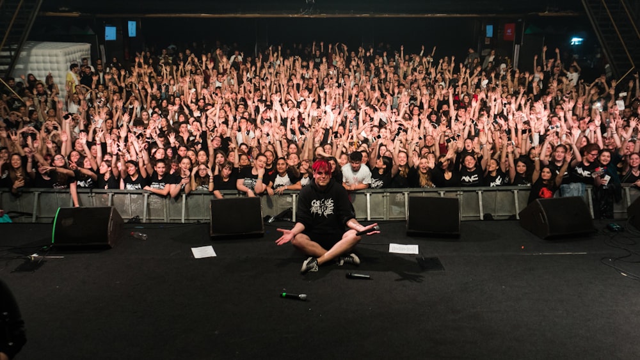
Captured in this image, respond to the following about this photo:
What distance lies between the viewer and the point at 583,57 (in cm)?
1834

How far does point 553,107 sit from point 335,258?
871 cm

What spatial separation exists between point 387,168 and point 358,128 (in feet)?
9.15

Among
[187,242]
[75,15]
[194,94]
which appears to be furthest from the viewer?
[75,15]

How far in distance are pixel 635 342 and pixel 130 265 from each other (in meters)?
5.27

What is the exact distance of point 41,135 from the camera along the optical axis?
28.2ft

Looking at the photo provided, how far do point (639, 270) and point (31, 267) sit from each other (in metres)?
7.04

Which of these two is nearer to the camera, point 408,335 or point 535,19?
point 408,335

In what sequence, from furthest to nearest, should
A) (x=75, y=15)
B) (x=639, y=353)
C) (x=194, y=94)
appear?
(x=75, y=15) > (x=194, y=94) > (x=639, y=353)

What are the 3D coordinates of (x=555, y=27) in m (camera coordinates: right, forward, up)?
(8.24, 17.77, 5.32)

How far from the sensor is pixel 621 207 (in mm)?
7660

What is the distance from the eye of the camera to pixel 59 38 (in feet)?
55.9

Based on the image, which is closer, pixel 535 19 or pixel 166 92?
pixel 166 92

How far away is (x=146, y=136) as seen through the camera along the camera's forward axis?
971 cm

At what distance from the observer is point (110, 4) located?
16.5 meters

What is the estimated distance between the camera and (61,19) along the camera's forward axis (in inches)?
669

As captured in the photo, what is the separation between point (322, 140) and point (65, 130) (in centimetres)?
481

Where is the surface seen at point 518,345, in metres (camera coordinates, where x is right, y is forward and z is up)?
(1.65, 4.23, -1.38)

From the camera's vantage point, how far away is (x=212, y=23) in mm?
18375

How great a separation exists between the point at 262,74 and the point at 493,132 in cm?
646

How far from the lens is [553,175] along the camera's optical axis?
7.50 m

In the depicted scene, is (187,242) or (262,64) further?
(262,64)

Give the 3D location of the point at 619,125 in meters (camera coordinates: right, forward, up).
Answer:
(5.55, 9.44, 1.01)
